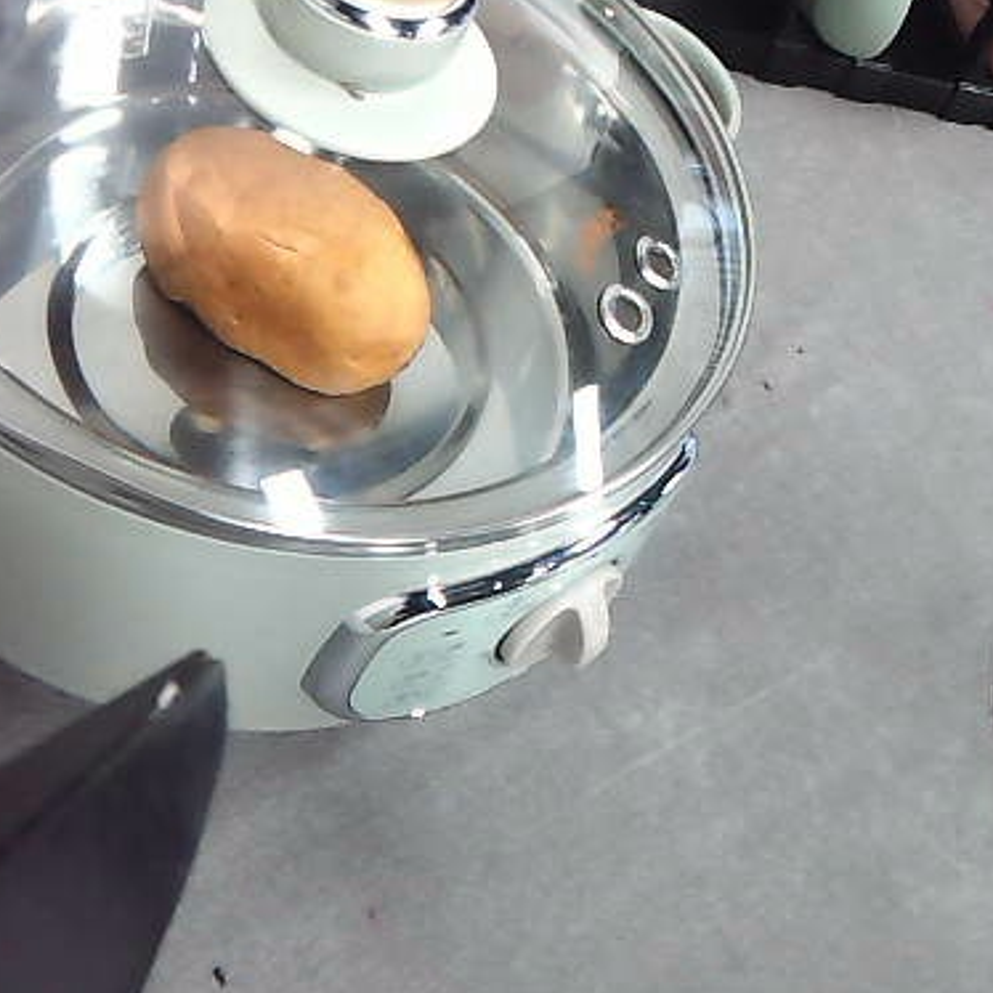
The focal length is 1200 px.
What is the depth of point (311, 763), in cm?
36.7
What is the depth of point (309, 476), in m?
0.383
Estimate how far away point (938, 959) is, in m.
0.410
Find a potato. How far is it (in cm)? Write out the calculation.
Pixel: (296, 266)
Edges: (147, 180), (425, 335)
Size in the image = √((425 - 147)² + (335 - 180)²) = 318 px
Physical size ≈ 8.9 cm
Depth = focal length · physical size / size in the image = 1200 · 8.9 / 318 = 33.6 cm
